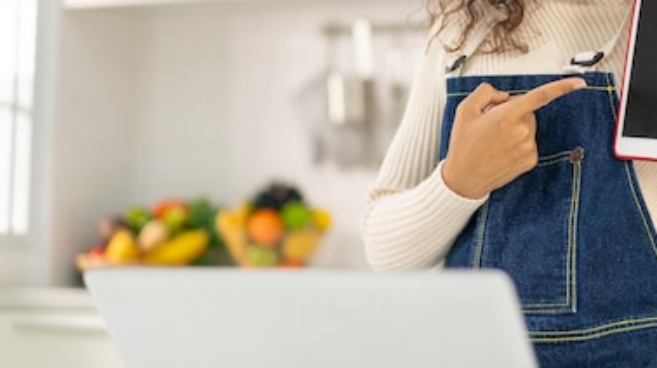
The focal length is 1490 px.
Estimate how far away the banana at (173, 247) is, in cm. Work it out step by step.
Endpoints: (146, 264), (205, 231)
Physical span ~ 17.4 cm
Span in the image = sqrt((205 - 146)**2 + (264 - 231)**2) = 68 px
Distance from the camera = focal length * physical span / span in the image = 1490 * 17.4 / 68 = 381.3 cm
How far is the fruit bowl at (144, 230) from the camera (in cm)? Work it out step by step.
Endpoints: (75, 257), (225, 250)
Physical span ~ 39.1 cm
Span in the image = sqrt((225 - 75)**2 + (257 - 250)**2) = 150 px
Distance from the camera = focal length * physical span / span in the image = 1490 * 39.1 / 150 = 388.4 cm
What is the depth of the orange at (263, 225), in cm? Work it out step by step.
Endpoints: (265, 208), (265, 246)
Physical span ~ 9.6 cm
Span in the image = 246 - 208 = 38 px
Distance from the camera = focal length * physical span / span in the image = 1490 * 9.6 / 38 = 376.4 cm
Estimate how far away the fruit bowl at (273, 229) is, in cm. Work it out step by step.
Endpoints: (215, 223), (331, 223)
Physical span ~ 29.3 cm
Span in the image = 331 - 215 = 116 px
Distance from the camera = focal length * physical span / span in the image = 1490 * 29.3 / 116 = 376.4 cm
